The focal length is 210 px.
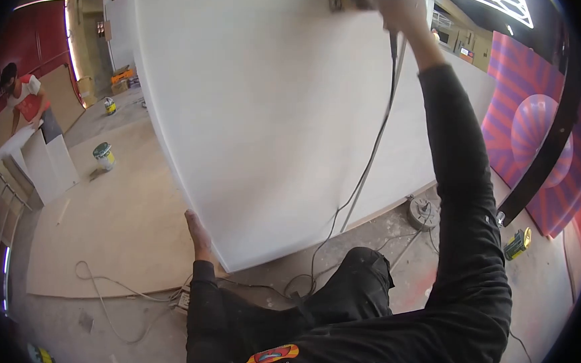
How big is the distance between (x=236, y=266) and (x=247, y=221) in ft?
0.954

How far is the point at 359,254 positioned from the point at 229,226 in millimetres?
454

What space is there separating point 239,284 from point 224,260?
18.3cm

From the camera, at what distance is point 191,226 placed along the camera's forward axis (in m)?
0.494

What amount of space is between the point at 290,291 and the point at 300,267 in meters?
0.130

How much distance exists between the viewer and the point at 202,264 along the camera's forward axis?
0.465 m

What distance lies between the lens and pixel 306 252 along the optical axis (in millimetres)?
962

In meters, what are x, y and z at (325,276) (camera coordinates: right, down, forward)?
(0.158, 0.432, 0.858)

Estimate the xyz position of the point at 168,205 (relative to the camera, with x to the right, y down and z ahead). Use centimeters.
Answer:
(-66.7, 13.8, 98.6)

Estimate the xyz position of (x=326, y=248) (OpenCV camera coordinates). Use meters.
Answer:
(0.176, 0.327, 0.961)

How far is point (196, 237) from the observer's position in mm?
474

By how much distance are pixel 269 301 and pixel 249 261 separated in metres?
0.200

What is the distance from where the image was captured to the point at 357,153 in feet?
2.002

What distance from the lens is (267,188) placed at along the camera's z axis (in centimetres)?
58.3

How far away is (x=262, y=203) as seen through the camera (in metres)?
0.613

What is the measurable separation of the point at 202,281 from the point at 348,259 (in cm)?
47.8

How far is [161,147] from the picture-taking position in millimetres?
331

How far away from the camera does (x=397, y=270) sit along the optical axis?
85.6 centimetres
